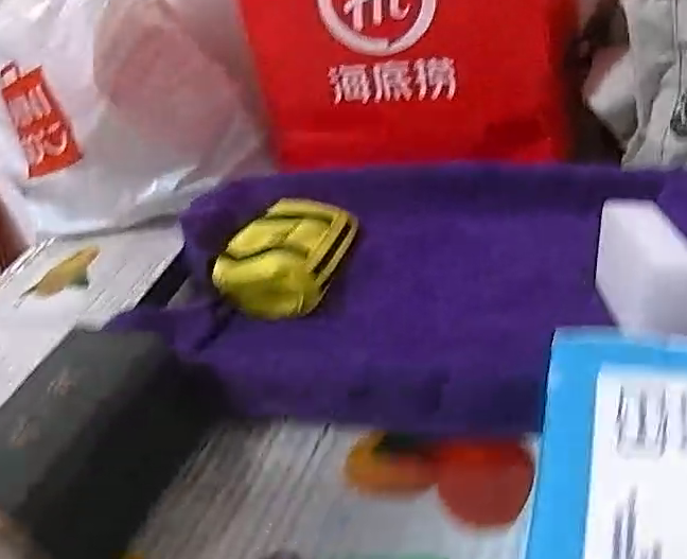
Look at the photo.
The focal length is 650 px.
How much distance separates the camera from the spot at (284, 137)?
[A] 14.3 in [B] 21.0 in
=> B
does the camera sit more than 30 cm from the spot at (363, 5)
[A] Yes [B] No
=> A
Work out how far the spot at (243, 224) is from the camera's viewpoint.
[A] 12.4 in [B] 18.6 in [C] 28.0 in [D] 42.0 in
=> B
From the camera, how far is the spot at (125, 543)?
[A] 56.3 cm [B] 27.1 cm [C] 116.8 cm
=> B
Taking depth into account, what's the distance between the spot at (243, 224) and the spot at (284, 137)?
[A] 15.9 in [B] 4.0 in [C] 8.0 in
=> B
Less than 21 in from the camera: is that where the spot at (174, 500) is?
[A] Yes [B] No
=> A
